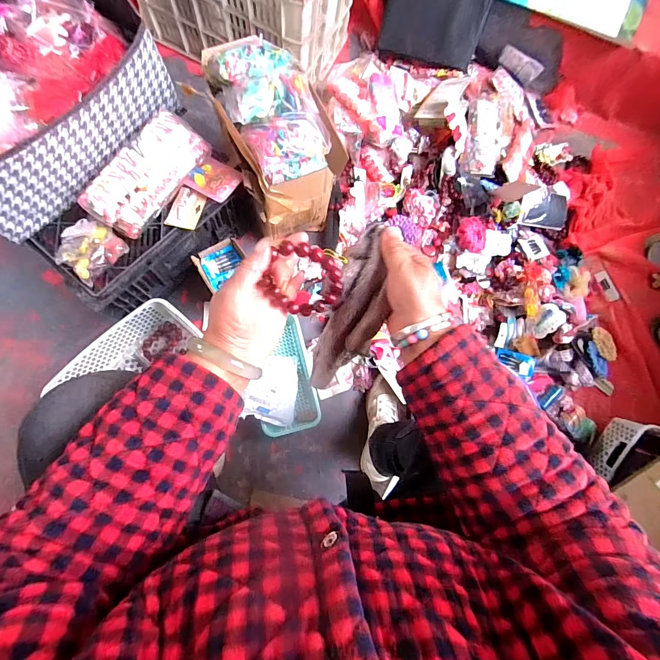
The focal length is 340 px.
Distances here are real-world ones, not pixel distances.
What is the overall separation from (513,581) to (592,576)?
0.05 m

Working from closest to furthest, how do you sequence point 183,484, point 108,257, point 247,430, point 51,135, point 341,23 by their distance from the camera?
point 183,484 < point 51,135 < point 108,257 < point 247,430 < point 341,23

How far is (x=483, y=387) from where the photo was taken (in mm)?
292

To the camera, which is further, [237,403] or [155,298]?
[155,298]

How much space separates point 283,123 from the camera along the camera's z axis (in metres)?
0.59

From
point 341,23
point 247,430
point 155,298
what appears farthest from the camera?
point 341,23

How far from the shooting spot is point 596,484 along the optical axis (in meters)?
0.27

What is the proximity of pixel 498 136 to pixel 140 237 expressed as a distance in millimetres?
940

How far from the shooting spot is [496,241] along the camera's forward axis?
0.92 metres

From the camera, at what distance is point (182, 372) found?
281 mm

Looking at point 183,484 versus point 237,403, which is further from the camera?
point 237,403

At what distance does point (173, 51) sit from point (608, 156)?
1.27m

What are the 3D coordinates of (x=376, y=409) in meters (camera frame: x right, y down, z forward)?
(0.105, 0.179, 0.756)

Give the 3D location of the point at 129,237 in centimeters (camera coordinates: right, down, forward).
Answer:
(-36.9, -17.0, 61.8)

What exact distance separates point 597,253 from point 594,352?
32.8 cm

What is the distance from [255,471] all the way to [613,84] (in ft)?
4.98

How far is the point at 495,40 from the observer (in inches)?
40.16

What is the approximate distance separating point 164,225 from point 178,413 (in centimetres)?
50.0

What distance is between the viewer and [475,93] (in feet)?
3.43

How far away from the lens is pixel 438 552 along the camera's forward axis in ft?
0.82

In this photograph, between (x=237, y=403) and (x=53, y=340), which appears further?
(x=53, y=340)

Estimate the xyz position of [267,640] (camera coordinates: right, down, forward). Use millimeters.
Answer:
(-31, 155, 168)

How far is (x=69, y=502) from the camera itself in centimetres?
23.9
